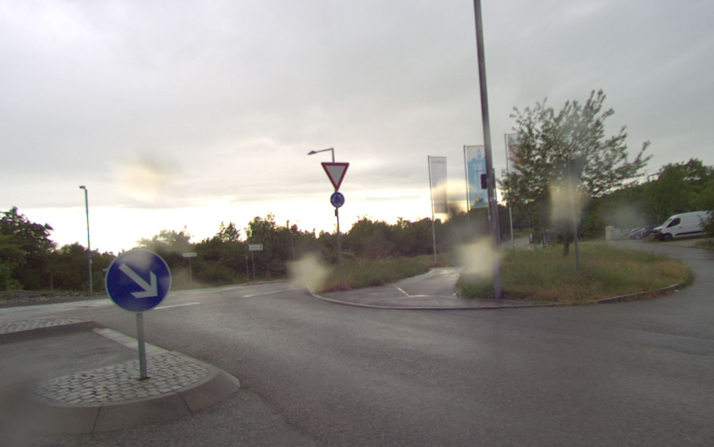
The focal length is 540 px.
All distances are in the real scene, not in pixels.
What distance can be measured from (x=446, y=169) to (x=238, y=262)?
2636 centimetres

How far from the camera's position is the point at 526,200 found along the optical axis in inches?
890

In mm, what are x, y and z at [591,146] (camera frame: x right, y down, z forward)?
(10259, -3269, 23423)

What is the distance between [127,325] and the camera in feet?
30.6

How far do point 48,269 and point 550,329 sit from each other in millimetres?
52788

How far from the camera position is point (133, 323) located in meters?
9.78

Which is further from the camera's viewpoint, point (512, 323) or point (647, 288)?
point (647, 288)

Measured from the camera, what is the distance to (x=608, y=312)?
9003 mm

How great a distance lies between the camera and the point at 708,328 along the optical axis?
740 centimetres

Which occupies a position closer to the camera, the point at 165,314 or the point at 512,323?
the point at 512,323

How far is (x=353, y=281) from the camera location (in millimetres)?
14415

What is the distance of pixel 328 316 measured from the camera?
31.9 feet

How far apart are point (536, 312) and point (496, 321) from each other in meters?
1.06

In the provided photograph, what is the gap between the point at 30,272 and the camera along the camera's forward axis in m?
50.7

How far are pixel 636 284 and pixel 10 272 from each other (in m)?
47.6

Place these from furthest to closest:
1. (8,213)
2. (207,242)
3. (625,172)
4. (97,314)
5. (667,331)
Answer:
(207,242) > (8,213) > (625,172) > (97,314) > (667,331)

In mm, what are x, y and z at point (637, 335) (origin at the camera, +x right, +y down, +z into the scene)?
(3754, 1453, 7104)

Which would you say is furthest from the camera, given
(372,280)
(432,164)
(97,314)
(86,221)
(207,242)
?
(207,242)

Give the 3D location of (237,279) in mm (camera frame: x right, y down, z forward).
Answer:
(-12180, 5608, 54940)

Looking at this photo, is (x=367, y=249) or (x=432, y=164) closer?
(x=432, y=164)

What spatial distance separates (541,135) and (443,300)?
49.4 ft

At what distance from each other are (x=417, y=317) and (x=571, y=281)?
383cm

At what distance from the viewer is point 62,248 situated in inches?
2110
